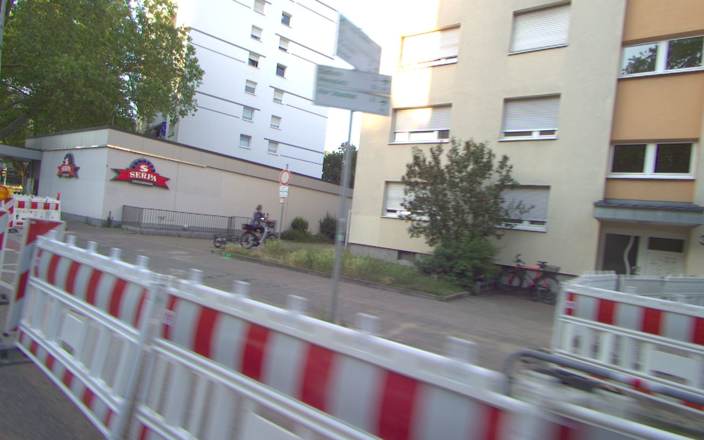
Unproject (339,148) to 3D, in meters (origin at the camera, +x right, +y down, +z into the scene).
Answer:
(-1.98, -11.10, 63.76)

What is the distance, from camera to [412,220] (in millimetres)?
12482

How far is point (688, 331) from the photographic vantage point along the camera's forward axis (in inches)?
144

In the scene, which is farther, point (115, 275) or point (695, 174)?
point (695, 174)

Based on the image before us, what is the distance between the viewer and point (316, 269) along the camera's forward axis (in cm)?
1096

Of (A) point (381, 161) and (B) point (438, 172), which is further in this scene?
(A) point (381, 161)

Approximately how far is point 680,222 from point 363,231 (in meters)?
9.89

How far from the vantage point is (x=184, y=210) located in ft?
69.1

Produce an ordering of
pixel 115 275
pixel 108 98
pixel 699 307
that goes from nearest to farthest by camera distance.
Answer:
pixel 115 275
pixel 699 307
pixel 108 98

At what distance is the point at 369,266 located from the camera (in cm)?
1053

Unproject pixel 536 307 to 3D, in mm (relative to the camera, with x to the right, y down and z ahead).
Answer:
(4626, 2105, 9599)

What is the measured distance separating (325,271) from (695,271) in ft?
31.3

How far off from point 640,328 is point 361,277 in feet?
22.7

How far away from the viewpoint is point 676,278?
8629mm

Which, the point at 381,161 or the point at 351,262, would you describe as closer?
the point at 351,262

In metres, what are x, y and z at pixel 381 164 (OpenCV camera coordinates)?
(1.16, -2.11, 15.46)

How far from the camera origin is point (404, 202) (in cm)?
1237

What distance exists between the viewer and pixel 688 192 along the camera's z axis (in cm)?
1015

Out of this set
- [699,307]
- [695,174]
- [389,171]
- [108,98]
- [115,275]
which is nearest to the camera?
[115,275]

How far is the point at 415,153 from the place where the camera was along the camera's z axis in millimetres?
12047

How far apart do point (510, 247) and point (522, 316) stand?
4567mm

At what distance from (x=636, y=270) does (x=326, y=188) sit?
21777 mm

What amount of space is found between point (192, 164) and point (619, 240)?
763 inches
